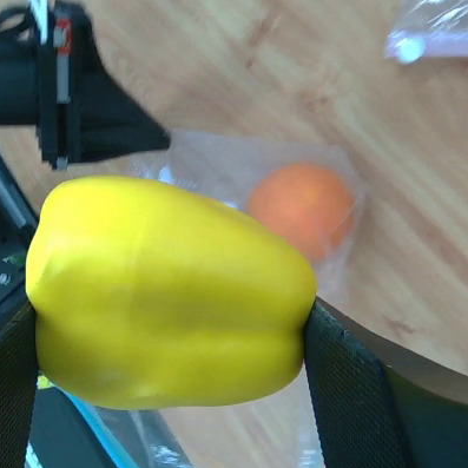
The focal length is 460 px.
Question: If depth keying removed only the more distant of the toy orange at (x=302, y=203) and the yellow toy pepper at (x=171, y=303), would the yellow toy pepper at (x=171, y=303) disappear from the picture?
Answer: No.

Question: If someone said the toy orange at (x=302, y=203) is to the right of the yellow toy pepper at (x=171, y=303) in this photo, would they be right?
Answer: Yes.

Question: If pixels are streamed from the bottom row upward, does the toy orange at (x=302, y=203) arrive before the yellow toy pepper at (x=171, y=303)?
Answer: No.

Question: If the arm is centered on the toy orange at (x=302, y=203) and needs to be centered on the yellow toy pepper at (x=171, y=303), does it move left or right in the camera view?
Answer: Left.

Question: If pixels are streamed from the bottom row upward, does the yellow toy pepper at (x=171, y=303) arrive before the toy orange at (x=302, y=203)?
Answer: Yes.

